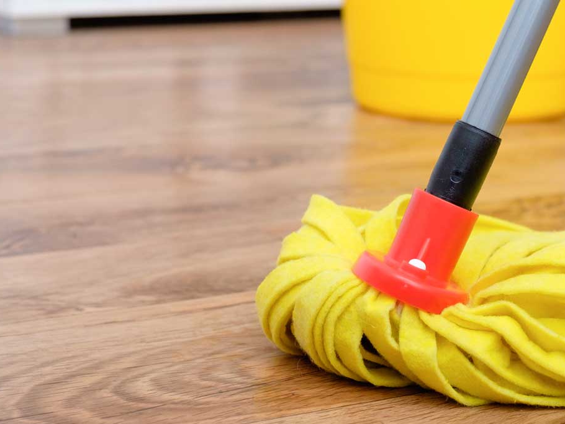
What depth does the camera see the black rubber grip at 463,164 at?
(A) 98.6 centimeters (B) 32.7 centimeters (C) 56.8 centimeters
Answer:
A
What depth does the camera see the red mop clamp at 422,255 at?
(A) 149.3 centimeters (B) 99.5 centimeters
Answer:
B
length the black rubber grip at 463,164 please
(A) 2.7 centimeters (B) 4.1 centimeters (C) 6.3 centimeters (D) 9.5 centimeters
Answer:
B
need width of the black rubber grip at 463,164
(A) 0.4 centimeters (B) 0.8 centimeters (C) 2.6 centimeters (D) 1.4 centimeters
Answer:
C
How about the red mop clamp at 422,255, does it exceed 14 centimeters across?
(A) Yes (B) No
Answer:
B
